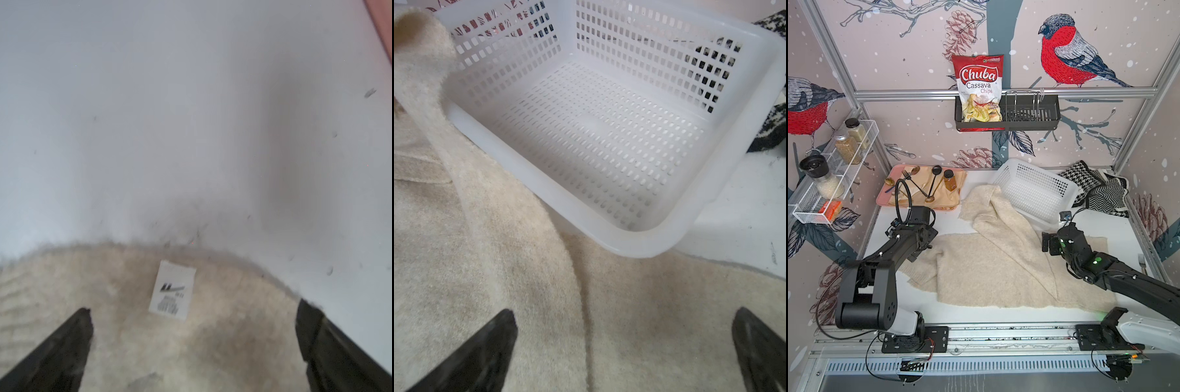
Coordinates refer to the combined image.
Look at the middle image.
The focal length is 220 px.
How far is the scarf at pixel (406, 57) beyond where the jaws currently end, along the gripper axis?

16.7cm

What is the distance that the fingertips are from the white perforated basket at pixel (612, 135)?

24.2cm

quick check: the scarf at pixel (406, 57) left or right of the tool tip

left

